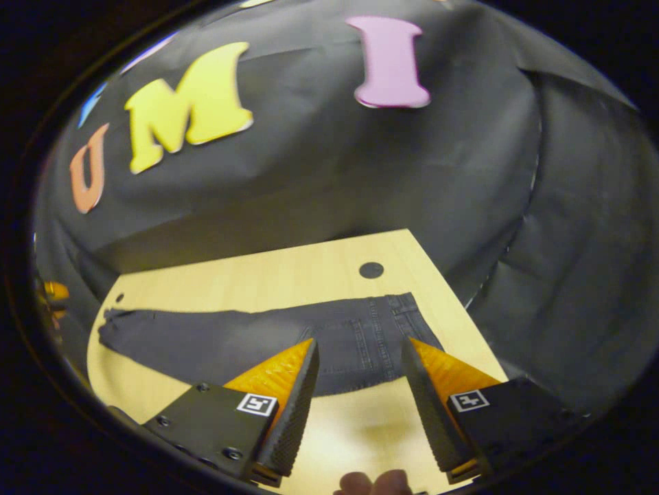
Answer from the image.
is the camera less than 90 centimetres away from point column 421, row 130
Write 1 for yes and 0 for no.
1
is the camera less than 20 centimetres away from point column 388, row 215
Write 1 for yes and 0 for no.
0
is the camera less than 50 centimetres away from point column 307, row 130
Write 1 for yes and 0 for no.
1
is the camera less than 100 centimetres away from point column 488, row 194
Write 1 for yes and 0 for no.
1
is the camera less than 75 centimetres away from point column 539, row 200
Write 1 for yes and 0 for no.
1
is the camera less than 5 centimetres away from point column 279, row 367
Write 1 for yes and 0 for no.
0
